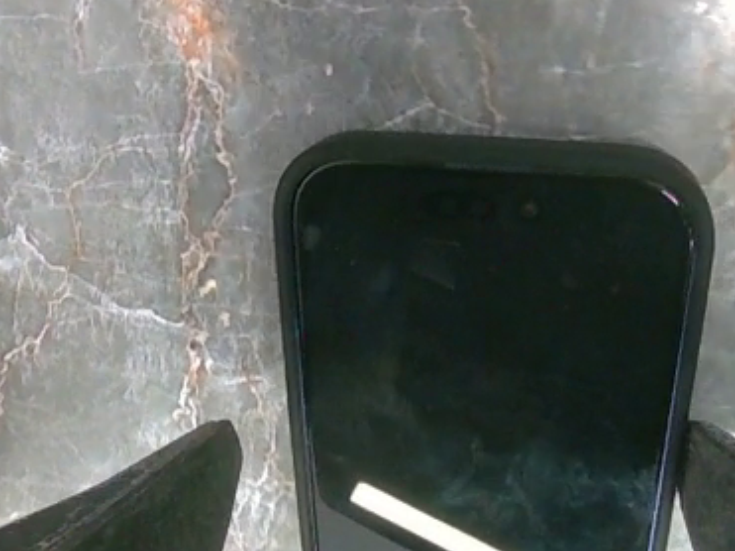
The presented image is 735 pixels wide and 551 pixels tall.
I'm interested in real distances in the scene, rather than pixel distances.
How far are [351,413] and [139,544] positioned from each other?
0.052m

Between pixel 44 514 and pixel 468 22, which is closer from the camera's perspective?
pixel 44 514

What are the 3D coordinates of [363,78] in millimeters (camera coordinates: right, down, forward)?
(0, -34, 139)

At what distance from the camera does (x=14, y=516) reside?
205mm

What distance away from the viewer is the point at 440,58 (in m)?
0.134

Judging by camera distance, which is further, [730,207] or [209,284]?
[209,284]

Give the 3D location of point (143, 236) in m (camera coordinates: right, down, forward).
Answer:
(-0.045, -0.007, 0.164)

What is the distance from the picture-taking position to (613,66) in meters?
0.126

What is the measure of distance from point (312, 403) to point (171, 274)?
0.131 ft

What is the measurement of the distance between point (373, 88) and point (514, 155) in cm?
2.9

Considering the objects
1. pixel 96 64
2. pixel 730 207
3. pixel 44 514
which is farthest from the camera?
pixel 96 64

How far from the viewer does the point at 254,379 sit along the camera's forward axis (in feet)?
0.553

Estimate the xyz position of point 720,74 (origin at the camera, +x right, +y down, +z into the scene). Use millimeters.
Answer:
(57, -33, 121)

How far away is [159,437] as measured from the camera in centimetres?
18.2

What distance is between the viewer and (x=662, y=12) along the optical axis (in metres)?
0.121

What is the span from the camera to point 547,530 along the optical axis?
0.148 m

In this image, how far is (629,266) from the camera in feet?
0.414

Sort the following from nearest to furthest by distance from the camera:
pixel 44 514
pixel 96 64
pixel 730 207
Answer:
pixel 44 514 → pixel 730 207 → pixel 96 64

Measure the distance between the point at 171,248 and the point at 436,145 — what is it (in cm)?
6.2

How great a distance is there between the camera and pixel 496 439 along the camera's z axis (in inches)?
5.66

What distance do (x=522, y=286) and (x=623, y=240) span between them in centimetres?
1.9

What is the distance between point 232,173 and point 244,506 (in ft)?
0.259
